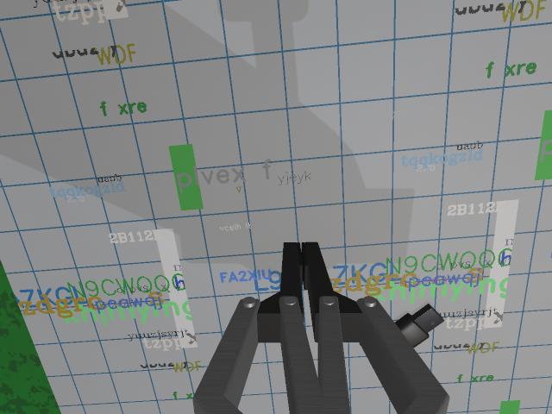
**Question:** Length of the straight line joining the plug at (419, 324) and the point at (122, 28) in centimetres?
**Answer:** 20.8 cm

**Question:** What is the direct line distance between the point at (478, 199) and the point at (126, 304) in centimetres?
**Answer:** 19.7 cm

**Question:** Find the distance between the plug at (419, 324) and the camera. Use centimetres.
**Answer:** 19.8 cm

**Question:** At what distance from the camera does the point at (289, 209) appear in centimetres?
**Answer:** 18.3 cm

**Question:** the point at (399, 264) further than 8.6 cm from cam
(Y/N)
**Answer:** Y

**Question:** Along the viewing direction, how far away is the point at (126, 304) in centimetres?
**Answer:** 20.4 cm

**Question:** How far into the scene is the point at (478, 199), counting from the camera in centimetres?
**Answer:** 18.0 cm

